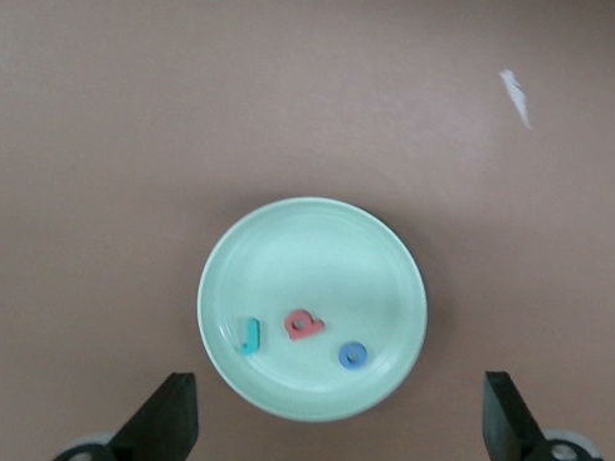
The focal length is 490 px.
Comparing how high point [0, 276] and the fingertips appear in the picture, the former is higher.
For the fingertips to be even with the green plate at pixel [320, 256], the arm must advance 273 mm.
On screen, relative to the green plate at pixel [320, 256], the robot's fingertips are lower.
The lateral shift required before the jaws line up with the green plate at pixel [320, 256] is 37 mm left.
